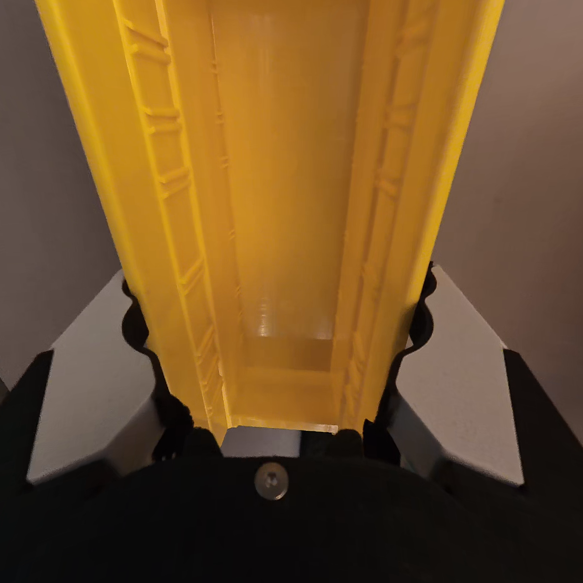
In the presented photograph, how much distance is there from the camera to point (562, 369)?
0.247 meters

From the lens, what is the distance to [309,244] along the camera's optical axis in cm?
20.0

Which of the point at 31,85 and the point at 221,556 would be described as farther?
the point at 31,85

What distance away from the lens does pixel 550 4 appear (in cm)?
13.2

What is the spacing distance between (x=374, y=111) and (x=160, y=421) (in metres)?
0.146

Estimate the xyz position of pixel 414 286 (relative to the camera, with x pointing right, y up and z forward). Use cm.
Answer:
(4.3, 0.2, 10.3)

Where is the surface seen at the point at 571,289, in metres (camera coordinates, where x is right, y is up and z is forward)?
(0.194, 0.002, 0.209)

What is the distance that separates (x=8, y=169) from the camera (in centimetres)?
18.2

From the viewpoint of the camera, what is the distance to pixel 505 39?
13.9cm

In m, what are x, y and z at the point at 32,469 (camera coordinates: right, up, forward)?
(-0.050, -0.034, 0.055)

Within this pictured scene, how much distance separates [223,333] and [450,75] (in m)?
0.171

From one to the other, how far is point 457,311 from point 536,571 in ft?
0.208

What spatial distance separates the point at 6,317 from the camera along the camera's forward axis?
251mm

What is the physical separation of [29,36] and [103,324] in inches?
7.03

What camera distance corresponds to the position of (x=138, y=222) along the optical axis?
0.101 metres

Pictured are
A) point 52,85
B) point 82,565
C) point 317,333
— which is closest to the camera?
point 82,565

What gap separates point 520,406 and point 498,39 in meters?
0.172

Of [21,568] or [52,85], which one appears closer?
[21,568]

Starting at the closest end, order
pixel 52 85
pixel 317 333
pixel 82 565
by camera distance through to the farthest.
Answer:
pixel 82 565 < pixel 52 85 < pixel 317 333

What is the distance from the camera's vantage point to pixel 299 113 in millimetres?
157

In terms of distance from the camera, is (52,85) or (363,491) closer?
(363,491)

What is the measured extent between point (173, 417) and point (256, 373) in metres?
0.166

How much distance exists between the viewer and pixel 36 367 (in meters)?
0.074
